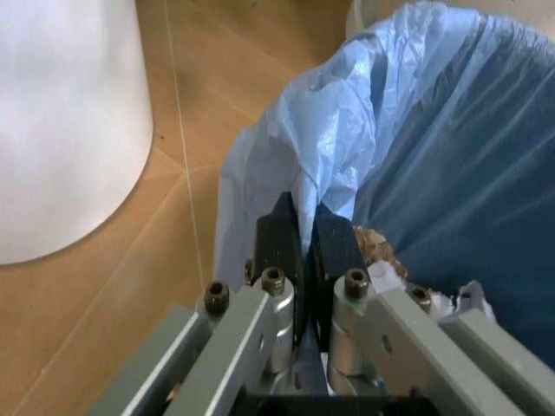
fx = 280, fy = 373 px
<question>Checking: how far is the spot at pixel column 104, row 155 from my camera right now? [m] A rough figure will do. Reply in plain English.</question>
<answer>That's 0.34 metres.</answer>
<question>From where the camera is, is the blue bag at pixel column 347, row 146 the more distant one compared to the spot at pixel column 445, row 260? (yes/no)</question>
<answer>No</answer>
<question>Find the distance between the spot at pixel column 392, row 347 and the camera. [m] A rough figure will do. Reply in plain English.</question>
<answer>About 0.07 metres.</answer>
<question>Estimate, in the real 3D scene, the distance from the spot at pixel column 422, row 131 to the blue bag at pixel column 347, row 146. [m] A rough figure will do. Reply in plain English.</question>
<answer>Roughly 0.10 metres in a straight line.</answer>
<question>Checking: how far is the spot at pixel column 422, row 131 from my camera right now? [m] A rough figure will do. Reply in plain English.</question>
<answer>Looks like 0.19 metres.</answer>
<question>Work out how far the spot at pixel column 90, row 328 is from the spot at pixel column 159, row 158. [m] A rough figure will do. Reply in plain English.</question>
<answer>About 0.21 metres.</answer>
<question>From the camera, how far is the spot at pixel column 159, row 158? [m] A rough figure will do. Reply in plain English.</question>
<answer>About 0.46 metres from the camera.</answer>
<question>depth from camera for the spot at pixel column 90, row 328
[m] A rough figure will do. Reply in plain English.</question>
<answer>0.35 metres or so.</answer>
